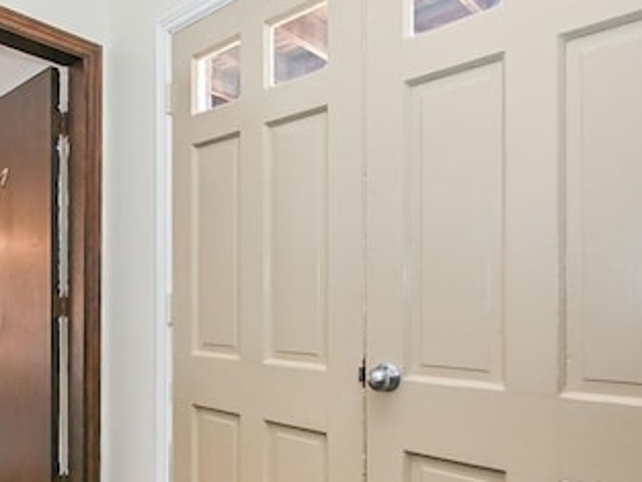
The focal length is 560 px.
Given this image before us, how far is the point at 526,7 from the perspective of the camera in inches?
52.0

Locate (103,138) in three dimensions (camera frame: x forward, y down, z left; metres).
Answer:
(2.25, -0.42, 0.90)

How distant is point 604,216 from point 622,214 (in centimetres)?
3

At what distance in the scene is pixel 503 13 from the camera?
135cm

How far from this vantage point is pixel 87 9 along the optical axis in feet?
7.46

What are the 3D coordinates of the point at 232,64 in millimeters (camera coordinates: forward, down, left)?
(1948, -590, 313)

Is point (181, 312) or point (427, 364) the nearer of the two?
point (427, 364)

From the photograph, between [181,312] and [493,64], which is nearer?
[493,64]

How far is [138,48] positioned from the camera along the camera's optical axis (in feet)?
7.18

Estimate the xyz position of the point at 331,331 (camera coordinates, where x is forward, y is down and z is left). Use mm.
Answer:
(1550, 252, -19)

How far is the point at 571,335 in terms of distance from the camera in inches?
48.2

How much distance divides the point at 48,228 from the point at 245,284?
3.54 ft

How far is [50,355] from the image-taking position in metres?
2.23

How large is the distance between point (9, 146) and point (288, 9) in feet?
5.32

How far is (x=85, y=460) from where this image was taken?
82.9 inches

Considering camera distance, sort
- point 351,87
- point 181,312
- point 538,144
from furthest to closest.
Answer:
point 181,312
point 351,87
point 538,144

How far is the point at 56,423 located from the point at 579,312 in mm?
2014

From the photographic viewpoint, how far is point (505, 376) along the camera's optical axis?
50.5 inches

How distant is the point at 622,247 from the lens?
1.19 metres

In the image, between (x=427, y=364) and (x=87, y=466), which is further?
(x=87, y=466)

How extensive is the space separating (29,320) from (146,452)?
0.84 metres

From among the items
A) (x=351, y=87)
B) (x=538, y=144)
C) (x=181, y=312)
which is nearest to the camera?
(x=538, y=144)

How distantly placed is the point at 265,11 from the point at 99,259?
1.13 metres
